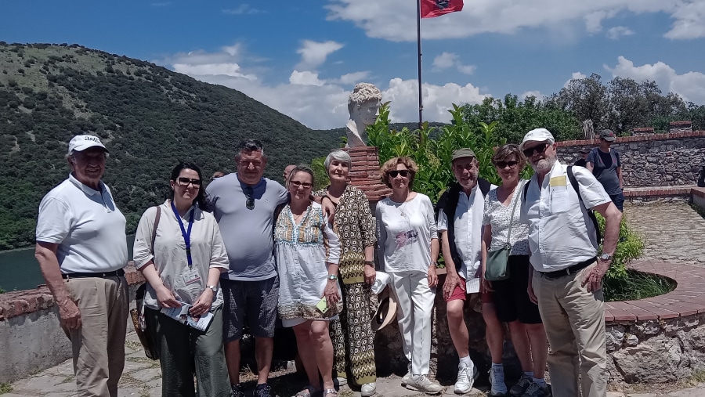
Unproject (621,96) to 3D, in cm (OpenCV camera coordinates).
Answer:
(1678, -635, 3294)

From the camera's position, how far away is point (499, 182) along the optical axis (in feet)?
18.6

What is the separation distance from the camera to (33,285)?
11.0m

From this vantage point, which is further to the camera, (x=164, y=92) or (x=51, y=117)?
(x=164, y=92)

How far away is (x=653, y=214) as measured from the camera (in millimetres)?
12805

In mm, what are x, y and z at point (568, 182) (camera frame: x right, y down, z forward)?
(1214, -88, 2971)

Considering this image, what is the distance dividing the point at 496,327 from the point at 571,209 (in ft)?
3.52

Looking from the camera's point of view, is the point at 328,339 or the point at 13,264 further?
the point at 13,264

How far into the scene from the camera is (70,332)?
113 inches

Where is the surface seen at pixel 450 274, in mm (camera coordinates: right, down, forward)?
(684, 533, 3705)

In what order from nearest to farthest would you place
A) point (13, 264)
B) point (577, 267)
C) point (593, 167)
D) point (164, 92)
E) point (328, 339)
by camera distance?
point (577, 267)
point (328, 339)
point (593, 167)
point (13, 264)
point (164, 92)

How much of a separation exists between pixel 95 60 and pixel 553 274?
202ft

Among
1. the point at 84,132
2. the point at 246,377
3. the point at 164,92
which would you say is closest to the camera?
the point at 246,377

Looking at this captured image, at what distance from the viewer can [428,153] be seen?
6555 millimetres

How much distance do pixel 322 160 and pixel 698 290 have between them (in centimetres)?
700

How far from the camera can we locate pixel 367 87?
668cm

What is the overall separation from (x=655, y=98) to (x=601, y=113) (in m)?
6.30

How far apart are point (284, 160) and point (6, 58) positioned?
26.0 m

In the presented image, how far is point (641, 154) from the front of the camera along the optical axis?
60.5ft

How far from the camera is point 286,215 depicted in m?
3.60

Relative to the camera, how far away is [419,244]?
3.72m

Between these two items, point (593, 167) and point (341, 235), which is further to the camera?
point (593, 167)

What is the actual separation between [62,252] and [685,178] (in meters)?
19.9
